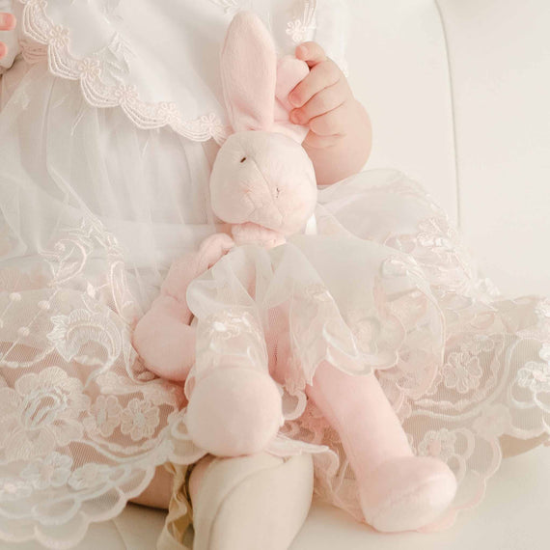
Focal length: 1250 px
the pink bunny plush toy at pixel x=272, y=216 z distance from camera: 24.8 inches
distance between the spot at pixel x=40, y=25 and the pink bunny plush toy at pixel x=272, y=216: 6.4 inches
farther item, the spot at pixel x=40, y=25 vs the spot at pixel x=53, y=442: The spot at pixel x=40, y=25
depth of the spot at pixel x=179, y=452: 20.9 inches
